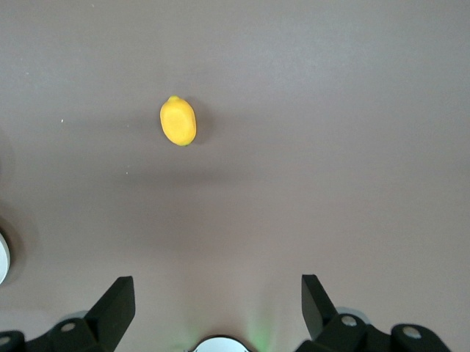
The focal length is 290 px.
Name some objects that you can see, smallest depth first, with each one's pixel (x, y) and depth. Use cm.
1. yellow lemon: [177, 116]; 50.1 cm
2. white round object: [4, 253]; 62.6 cm

